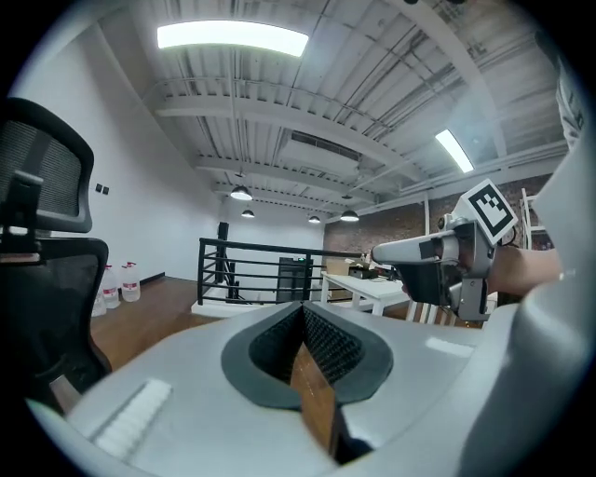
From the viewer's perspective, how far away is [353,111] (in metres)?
1.548

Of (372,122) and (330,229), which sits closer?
(372,122)

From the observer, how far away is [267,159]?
3236mm

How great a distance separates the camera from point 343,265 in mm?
1405

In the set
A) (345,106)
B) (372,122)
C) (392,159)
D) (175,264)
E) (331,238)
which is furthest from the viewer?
(331,238)

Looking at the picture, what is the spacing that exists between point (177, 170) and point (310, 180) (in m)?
3.271

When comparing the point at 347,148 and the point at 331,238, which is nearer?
the point at 347,148

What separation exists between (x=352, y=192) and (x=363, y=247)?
2.150 metres

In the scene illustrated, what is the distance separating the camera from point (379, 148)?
6.868 feet

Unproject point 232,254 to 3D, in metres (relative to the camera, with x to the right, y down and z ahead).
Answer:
(-2.885, 0.911, 5.781)

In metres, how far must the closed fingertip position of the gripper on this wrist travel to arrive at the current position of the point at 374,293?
0.931

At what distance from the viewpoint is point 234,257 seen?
19.042 feet

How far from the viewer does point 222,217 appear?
5967 mm

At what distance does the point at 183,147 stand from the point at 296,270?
6.568 m

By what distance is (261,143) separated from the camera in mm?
2620

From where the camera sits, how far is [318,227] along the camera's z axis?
24.005 feet

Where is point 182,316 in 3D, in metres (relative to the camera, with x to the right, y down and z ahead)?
(-1.417, 1.005, 1.278)

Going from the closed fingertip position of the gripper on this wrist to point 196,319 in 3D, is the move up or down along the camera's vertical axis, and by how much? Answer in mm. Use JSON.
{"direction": "down", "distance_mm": 974}

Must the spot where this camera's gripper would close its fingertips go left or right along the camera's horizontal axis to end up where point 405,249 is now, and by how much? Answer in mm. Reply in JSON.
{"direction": "right", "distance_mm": 118}

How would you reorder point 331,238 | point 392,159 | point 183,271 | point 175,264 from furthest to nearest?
point 331,238 → point 183,271 → point 175,264 → point 392,159

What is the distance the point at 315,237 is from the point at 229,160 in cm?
527.8

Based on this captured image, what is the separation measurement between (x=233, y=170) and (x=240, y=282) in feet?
16.906

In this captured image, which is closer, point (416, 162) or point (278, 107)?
point (278, 107)

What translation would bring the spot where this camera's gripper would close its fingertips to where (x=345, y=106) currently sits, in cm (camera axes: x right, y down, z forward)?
(63.9, -182.6, 139.5)

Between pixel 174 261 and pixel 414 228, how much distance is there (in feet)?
19.979

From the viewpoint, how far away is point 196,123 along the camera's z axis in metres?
1.859

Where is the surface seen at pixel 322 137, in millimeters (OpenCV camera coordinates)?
(376, -1502, 1921)
